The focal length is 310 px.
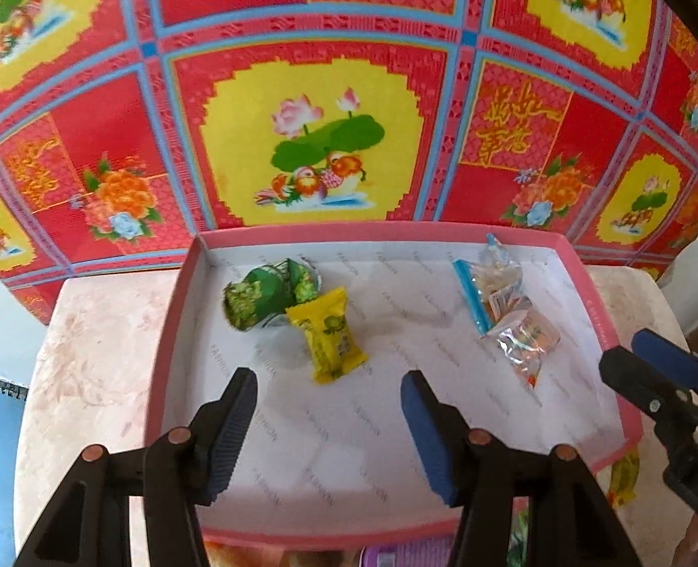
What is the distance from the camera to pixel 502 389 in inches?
6.43

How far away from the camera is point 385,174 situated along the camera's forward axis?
0.554ft

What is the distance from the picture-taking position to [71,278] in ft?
0.628

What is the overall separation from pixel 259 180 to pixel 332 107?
0.058 m

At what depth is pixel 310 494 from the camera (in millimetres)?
125

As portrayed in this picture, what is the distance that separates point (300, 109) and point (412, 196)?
86 millimetres

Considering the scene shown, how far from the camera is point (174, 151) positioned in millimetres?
136

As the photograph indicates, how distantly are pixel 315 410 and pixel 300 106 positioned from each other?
0.499 feet

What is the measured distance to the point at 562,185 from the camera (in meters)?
0.176

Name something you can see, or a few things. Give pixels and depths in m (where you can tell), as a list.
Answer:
- blue-edged clear bag (490,286)
- yellow packet (330,342): 0.152 m
- pink-rimmed box (172,334): 0.147 m
- green packet (264,291): 0.154 m

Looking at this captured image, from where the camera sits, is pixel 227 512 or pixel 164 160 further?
pixel 164 160

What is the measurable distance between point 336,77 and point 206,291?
0.149m

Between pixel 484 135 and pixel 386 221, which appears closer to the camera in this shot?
pixel 484 135

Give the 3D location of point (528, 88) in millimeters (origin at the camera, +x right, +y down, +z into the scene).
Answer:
(99, -105, 123)

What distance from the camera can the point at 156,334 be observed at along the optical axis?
0.561ft

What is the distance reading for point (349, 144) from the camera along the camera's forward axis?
151 mm

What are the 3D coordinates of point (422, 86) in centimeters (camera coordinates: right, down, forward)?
(3.7, -9.6, 12.6)

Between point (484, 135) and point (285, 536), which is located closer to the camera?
point (285, 536)
